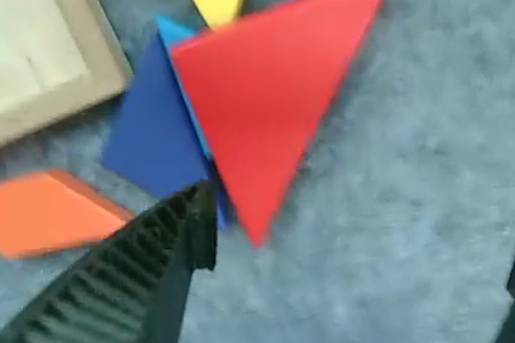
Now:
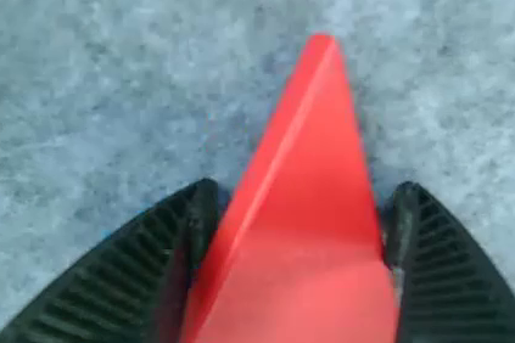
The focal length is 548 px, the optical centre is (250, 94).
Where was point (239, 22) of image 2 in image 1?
out of view
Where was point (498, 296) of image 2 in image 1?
on the gripper
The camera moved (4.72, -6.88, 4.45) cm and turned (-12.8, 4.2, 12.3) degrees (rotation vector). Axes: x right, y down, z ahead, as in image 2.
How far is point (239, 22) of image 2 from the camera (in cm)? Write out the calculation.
Same point in image 1: out of view, so can't triangulate
Depth ≈ 9.9 cm
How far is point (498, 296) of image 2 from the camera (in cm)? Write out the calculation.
Same point in image 1: it moves with the camera, so can't triangulate
Depth ≈ 8.7 cm
